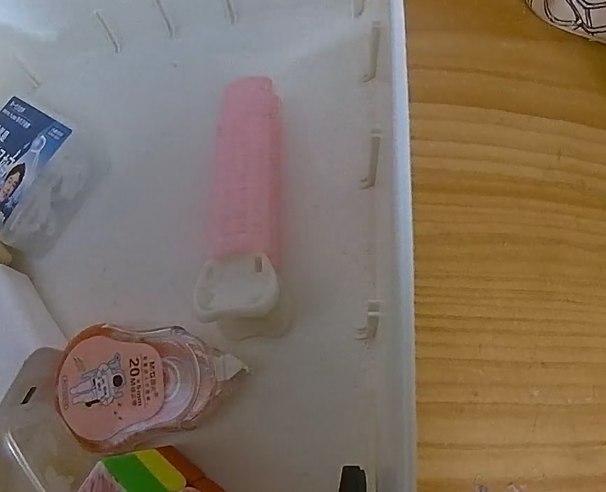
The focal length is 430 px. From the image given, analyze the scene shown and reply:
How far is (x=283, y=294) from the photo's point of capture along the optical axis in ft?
0.531

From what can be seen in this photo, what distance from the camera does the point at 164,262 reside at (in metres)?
0.176

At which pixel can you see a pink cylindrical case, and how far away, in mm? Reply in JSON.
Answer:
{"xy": [244, 174], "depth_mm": 159}

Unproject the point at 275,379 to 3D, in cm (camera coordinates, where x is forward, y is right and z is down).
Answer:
(15.1, -1.1, 4.8)

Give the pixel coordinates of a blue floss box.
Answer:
[17, 160]

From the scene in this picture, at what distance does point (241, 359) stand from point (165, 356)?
28 millimetres

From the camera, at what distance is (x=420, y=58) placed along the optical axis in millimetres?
210

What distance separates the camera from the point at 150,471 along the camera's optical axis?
0.108m

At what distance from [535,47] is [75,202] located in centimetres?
25.6

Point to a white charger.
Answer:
(3, 335)

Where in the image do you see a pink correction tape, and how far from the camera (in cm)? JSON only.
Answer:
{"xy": [125, 391], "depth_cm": 14.0}

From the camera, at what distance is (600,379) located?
0.137 meters

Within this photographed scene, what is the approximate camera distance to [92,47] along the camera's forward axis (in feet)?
0.794

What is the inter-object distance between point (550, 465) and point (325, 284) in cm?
11.2

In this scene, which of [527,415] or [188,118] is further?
[188,118]

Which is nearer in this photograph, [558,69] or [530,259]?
[530,259]

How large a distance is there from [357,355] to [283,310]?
32 mm

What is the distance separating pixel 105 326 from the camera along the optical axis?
15.3cm

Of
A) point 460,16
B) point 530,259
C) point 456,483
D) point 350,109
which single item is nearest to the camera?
point 456,483

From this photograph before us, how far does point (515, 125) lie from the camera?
0.612 feet

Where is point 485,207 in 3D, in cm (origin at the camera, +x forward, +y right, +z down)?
(17.2, 7.5, -1.9)

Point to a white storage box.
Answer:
[394, 223]
